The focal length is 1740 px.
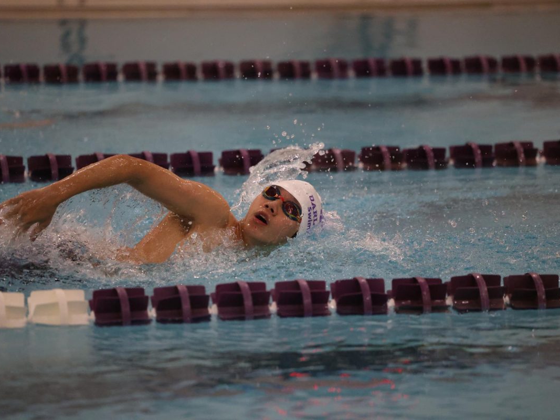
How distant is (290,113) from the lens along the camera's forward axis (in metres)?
13.9

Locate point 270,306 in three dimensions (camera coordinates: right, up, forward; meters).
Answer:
(-0.04, -0.40, 7.18)

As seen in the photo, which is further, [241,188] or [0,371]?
[241,188]

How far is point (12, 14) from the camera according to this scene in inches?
795

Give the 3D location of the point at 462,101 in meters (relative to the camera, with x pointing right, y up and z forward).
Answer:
(1.56, 0.93, 14.90)

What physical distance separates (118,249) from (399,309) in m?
1.35

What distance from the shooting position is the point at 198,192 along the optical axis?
7.49 metres

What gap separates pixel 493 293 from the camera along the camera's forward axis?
7.35m

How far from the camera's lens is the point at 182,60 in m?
17.1

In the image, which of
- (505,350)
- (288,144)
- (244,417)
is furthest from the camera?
(288,144)

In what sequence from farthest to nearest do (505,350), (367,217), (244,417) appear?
(367,217) > (505,350) > (244,417)

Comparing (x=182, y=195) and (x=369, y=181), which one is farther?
(x=369, y=181)

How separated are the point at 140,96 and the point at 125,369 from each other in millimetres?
9283

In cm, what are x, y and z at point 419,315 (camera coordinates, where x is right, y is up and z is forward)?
(57, -43, 716)

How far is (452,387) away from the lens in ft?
19.1

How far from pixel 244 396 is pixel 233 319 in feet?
4.50

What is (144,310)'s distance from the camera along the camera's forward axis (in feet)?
22.7

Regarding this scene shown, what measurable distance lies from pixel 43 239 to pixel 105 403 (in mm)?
2169

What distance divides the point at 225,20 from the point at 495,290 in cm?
1371

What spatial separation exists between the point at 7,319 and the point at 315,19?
14759 millimetres

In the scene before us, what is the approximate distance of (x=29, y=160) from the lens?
422 inches

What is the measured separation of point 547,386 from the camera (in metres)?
5.90

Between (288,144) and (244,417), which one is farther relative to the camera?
(288,144)
